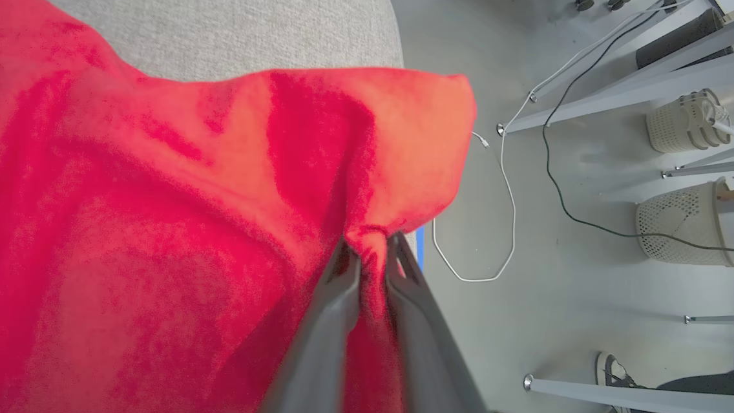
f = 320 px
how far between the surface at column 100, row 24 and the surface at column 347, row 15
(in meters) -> 0.163 meters
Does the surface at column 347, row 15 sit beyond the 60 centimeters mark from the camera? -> No
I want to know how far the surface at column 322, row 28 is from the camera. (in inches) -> 8.9 inches
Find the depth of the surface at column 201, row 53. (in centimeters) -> 17.1 centimeters
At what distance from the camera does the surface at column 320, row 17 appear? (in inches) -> 8.9 inches
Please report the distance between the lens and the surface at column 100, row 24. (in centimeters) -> 14.5 centimeters
